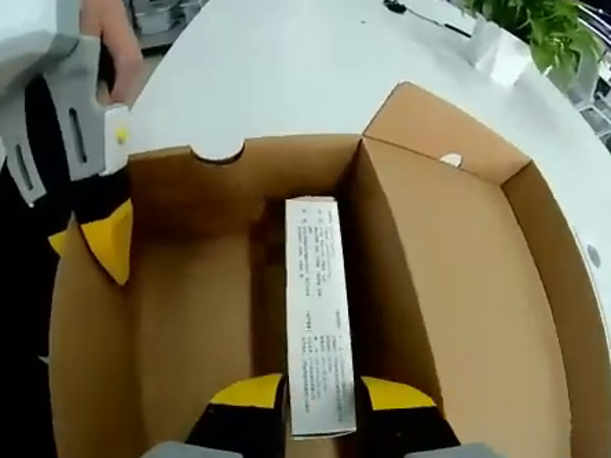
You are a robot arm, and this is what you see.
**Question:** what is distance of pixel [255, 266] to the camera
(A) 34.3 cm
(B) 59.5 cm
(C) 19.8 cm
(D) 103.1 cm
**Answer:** C

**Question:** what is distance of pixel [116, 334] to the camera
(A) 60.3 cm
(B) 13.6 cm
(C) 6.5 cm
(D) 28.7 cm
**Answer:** B

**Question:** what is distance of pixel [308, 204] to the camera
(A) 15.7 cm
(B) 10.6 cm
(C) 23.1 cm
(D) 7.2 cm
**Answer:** A

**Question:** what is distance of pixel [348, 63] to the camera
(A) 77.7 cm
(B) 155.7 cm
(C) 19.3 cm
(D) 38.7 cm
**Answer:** D

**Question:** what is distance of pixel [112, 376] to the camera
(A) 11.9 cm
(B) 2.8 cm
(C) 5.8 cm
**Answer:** A

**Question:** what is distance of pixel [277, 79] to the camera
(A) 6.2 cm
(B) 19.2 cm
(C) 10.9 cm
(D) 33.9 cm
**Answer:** D

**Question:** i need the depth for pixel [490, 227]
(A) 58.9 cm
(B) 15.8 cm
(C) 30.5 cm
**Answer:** B

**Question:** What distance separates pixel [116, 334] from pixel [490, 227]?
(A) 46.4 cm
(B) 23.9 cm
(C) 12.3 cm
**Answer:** B

